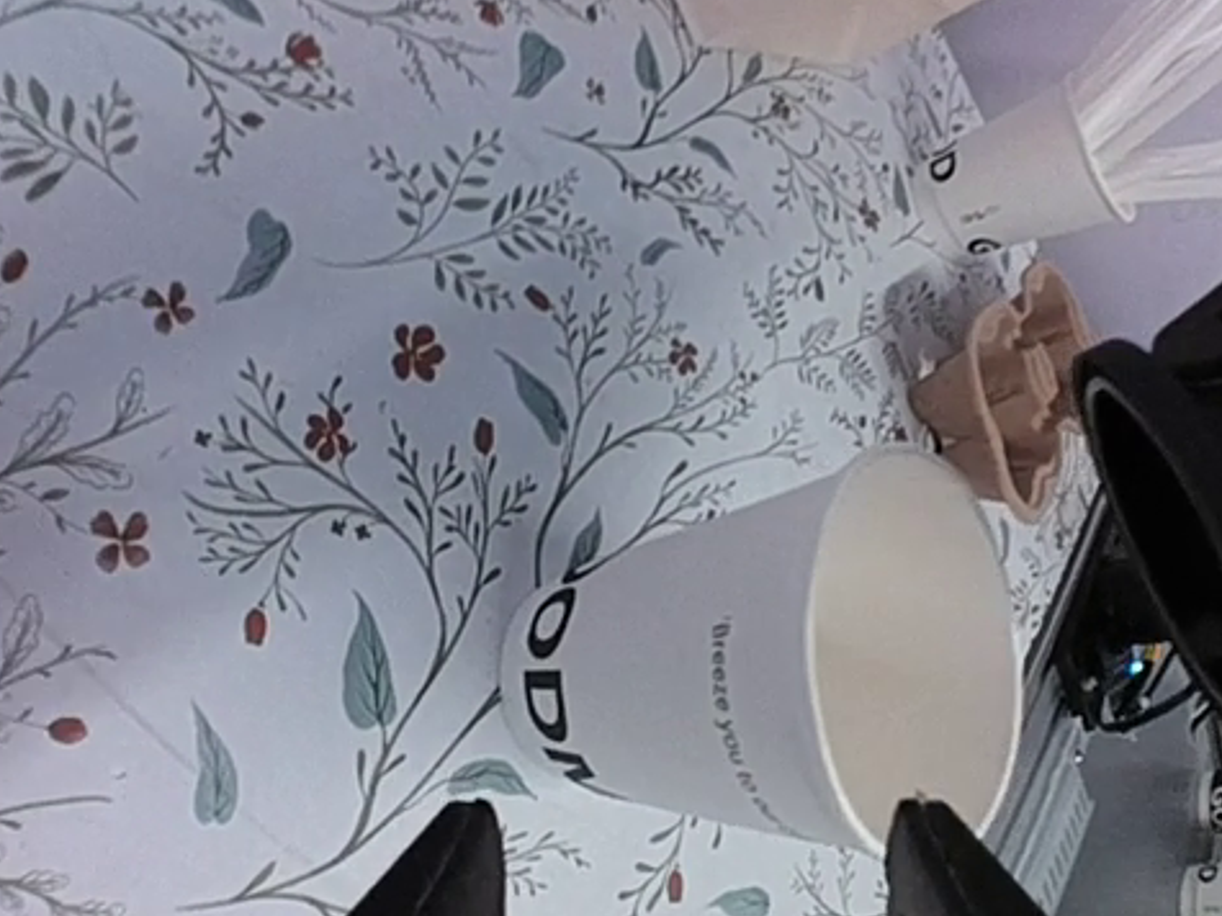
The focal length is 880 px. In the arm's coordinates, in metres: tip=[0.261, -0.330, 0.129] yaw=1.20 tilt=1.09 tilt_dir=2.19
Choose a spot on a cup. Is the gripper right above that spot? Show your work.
Cup: at (796, 662)
Where the gripper would land: (298, 771)
Gap right in the picture ≈ 0.037 m
Gap up in the picture ≈ 0.025 m
Picture right, in the arm's axes = (cos(yaw), sin(yaw)) = (cos(1.20), sin(1.20)) = (0.362, 0.932)
Picture up, in the arm's axes = (-sin(yaw), cos(yaw)) = (-0.932, 0.362)
Move = gap right × picture right + gap up × picture up = 0.037 × (0.362, 0.932) + 0.025 × (-0.932, 0.362) = (-0.010, 0.044) m
Target = tip + move = (0.261, -0.330) + (-0.010, 0.044) = (0.251, -0.286) m
Length of the move = √((-0.010)² + 0.044²) = 0.045 m
Lined up (within 0.02 m)? 0.045 ≥ 0.02, so no
